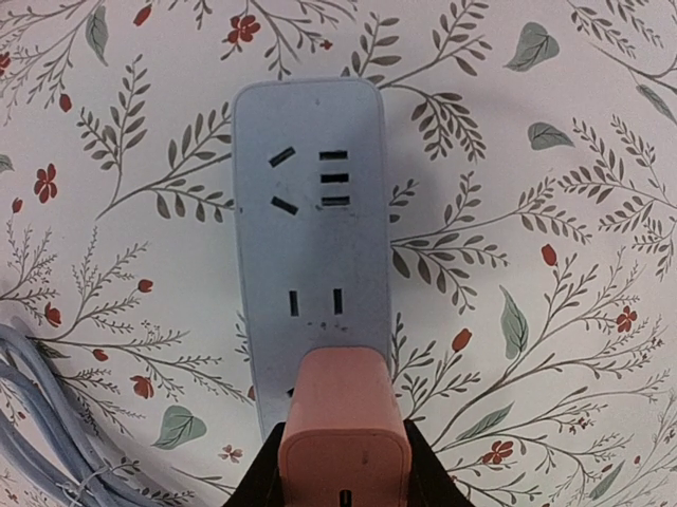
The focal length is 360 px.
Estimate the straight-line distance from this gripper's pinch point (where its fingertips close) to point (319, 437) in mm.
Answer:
34

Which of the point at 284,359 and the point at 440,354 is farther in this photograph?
the point at 440,354

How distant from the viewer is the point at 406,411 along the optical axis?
13.9 centimetres

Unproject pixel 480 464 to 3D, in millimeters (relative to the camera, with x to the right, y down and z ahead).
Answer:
(68, 103, 145)

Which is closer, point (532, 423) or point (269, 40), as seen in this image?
point (269, 40)

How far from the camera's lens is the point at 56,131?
11.8 centimetres

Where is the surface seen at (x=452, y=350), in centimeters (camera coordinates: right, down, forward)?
(4.4, 3.9, 13.5)

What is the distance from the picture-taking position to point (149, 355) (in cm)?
13.3

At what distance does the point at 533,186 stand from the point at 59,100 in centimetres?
20.4

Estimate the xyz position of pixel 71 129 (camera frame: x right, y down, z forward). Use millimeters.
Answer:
(-115, -52, 119)

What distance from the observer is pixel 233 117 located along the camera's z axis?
0.096m

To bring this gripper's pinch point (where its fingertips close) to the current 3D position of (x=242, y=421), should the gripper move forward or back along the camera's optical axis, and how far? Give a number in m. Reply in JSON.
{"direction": "forward", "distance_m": 0.044}

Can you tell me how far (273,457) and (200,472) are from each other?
104mm

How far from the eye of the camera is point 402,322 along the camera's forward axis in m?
0.133

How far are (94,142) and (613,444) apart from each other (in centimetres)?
30.6

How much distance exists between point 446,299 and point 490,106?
76 mm

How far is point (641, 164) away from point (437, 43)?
113 millimetres

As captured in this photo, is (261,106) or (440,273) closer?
(261,106)

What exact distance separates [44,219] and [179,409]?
104 millimetres

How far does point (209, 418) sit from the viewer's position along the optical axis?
137mm

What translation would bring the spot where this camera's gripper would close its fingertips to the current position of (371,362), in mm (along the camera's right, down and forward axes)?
(7, -23, 1)

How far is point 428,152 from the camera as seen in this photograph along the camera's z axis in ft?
0.409

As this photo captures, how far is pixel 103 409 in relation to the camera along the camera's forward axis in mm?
136

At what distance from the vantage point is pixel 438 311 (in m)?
0.133

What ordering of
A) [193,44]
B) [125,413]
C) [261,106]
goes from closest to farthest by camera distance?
1. [261,106]
2. [193,44]
3. [125,413]

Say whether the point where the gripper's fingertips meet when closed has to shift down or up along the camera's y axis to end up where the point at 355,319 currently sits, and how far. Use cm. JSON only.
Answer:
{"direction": "up", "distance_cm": 3.3}

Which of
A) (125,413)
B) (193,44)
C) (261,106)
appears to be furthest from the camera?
(125,413)
